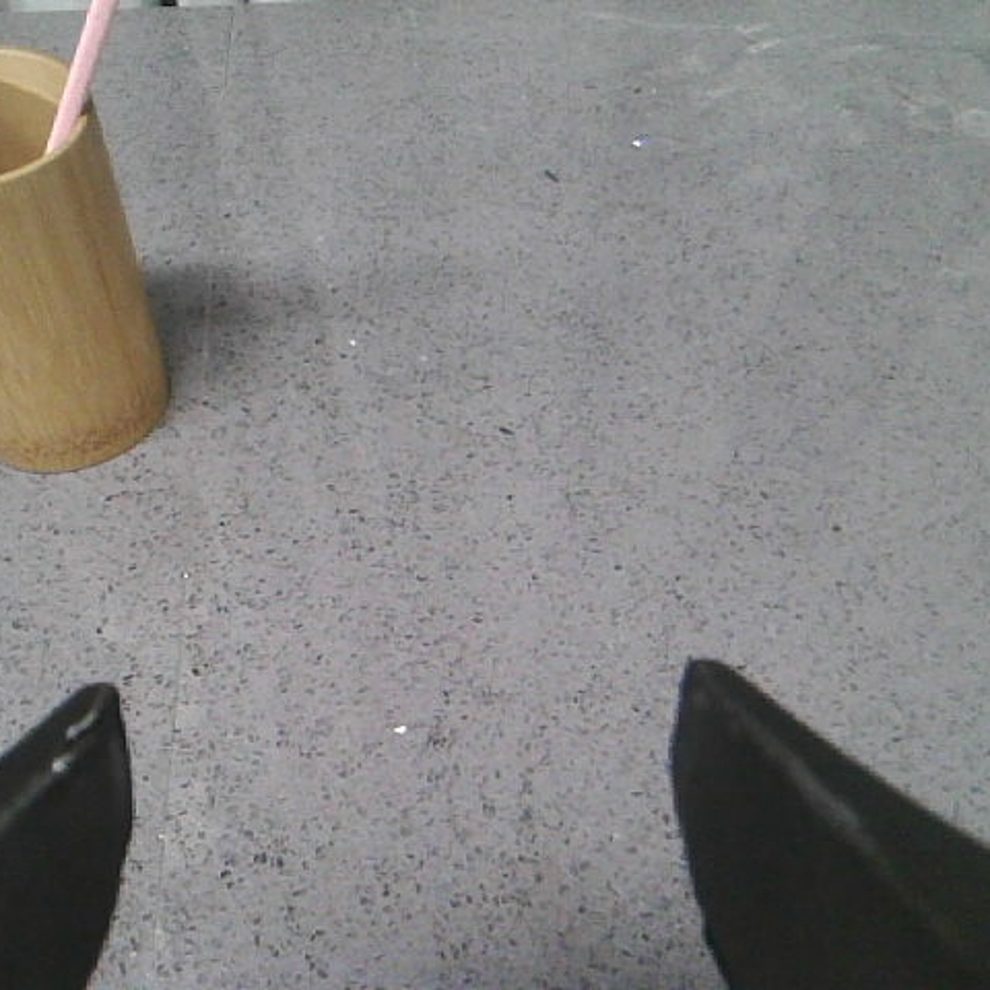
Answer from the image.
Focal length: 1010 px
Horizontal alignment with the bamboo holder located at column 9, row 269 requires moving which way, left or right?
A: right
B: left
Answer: B
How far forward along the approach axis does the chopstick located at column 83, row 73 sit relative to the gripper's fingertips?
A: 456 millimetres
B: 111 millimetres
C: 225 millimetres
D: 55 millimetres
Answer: C
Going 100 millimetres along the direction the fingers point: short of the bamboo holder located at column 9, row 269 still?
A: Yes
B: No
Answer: A
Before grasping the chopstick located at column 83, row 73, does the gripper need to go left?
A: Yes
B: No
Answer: A
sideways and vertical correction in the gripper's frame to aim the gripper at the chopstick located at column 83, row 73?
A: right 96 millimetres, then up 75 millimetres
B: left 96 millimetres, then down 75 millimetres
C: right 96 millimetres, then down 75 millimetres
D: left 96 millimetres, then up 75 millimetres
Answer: D
